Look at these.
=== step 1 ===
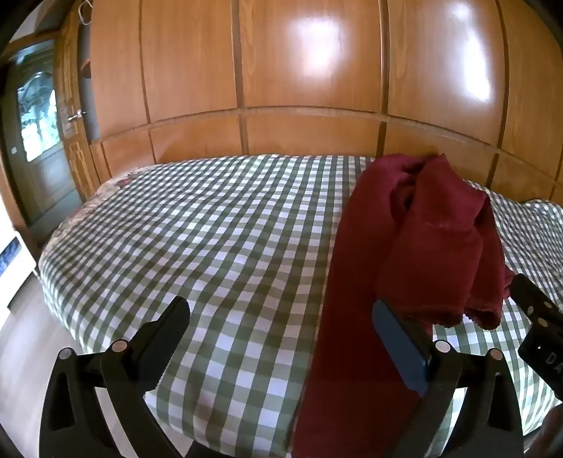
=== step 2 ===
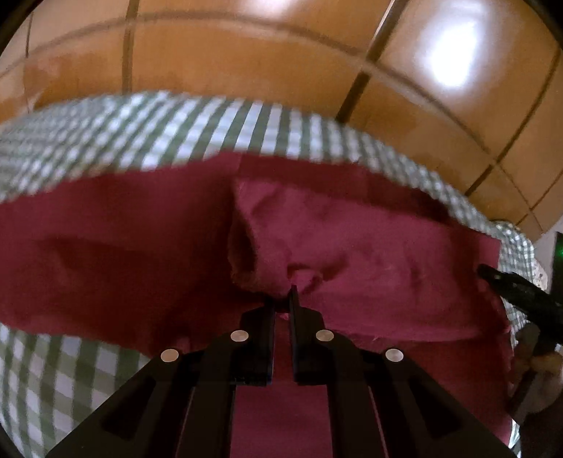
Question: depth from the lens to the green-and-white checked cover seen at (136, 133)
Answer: About 18.9 cm.

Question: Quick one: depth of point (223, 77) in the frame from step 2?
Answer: About 24.3 cm.

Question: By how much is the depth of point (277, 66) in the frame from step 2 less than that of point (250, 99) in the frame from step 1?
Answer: 25.8 cm.

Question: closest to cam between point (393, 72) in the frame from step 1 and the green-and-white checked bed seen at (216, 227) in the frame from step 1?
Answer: The green-and-white checked bed seen at (216, 227) in the frame from step 1.

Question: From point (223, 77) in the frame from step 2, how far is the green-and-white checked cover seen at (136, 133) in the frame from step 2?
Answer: About 13.8 cm.

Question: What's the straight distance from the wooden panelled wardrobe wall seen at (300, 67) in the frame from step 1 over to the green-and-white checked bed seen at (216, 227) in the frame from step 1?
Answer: About 40.7 cm.

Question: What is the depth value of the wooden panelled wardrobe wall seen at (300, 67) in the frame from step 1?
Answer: About 41.7 cm.

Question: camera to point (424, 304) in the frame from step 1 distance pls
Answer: About 15.6 cm.

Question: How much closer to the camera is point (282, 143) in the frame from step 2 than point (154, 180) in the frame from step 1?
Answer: 24.7 cm.

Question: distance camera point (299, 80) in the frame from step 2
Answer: About 24.9 cm.

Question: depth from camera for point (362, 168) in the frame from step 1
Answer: About 46.4 cm.

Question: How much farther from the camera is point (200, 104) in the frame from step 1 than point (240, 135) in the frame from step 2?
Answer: 28.5 cm.

